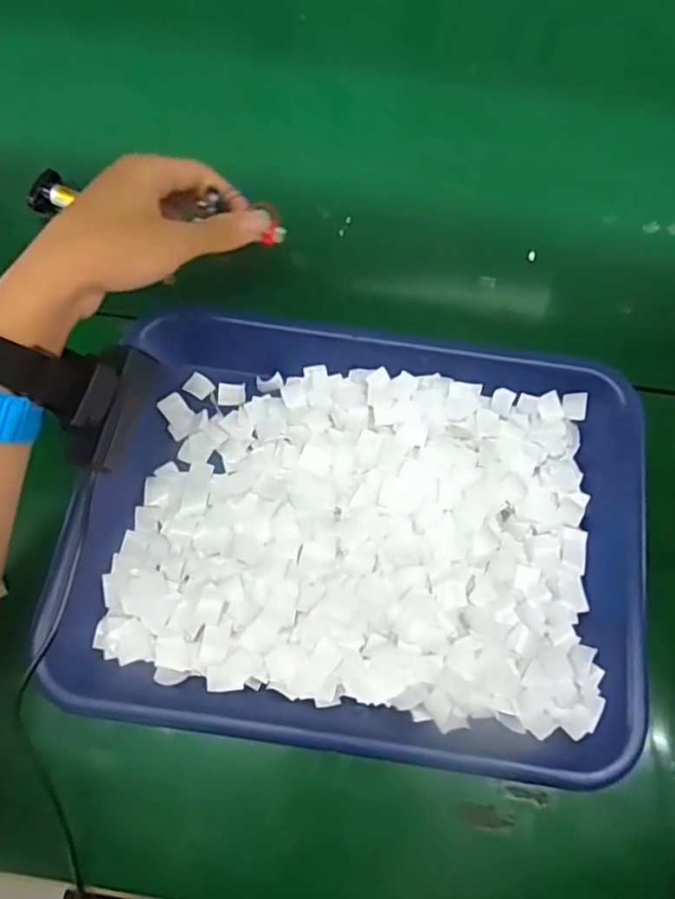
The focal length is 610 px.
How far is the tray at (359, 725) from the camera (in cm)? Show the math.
Endpoints: (67, 515), (647, 597)
Real size: about 36.0 cm
Size in the image = sqrt((647 - 67)^2 + (597 - 515)^2) = 586 px
Depth = focal length * real size / size in the image = 610 * 36.0 / 586 = 37.5 cm
